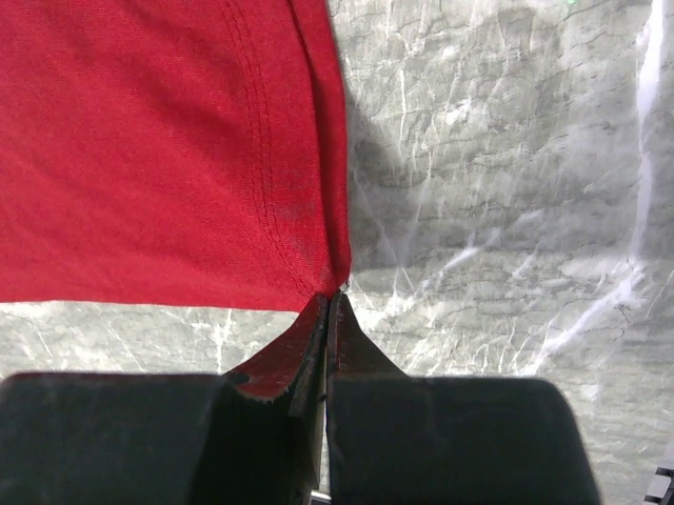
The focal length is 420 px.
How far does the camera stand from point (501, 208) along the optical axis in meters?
0.146

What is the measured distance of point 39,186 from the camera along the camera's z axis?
0.204 metres

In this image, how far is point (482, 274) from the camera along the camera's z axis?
0.164 meters

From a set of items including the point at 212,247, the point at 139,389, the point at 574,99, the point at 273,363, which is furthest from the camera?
the point at 212,247

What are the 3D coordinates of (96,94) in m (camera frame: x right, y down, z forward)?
(-0.100, -0.063, 0.164)

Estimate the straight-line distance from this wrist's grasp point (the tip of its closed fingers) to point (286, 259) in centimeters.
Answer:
4.1

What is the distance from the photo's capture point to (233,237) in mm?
185

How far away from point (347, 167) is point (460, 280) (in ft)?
0.214

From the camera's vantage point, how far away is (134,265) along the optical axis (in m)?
0.214

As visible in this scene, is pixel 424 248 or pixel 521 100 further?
pixel 424 248

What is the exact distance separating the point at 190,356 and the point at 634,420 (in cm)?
24.4

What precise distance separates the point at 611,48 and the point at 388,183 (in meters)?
0.077

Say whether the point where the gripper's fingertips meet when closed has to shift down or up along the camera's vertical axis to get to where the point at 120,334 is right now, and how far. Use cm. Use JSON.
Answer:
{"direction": "down", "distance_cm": 3.8}

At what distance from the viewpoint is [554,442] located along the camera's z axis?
0.100 ft

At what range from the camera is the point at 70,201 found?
20.3cm

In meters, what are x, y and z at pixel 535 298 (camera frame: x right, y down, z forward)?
(0.075, 0.019, 0.163)

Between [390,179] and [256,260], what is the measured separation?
0.074 metres

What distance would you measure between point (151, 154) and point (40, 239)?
4.24 inches

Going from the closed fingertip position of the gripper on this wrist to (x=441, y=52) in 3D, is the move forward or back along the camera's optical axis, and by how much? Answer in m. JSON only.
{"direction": "back", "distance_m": 0.026}

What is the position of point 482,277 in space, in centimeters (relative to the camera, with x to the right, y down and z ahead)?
(5.5, 1.1, 16.5)

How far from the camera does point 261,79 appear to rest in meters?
0.141

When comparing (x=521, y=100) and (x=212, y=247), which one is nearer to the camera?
(x=521, y=100)

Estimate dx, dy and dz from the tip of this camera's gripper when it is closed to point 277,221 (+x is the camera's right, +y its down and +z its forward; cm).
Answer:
(-2.2, -3.0, 2.1)

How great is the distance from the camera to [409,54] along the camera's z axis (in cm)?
12.6

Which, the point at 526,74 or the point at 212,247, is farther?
the point at 212,247

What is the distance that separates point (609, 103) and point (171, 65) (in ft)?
0.473

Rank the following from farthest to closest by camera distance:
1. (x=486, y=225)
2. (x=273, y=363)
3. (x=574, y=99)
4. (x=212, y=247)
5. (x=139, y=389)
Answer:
(x=212, y=247), (x=486, y=225), (x=574, y=99), (x=273, y=363), (x=139, y=389)
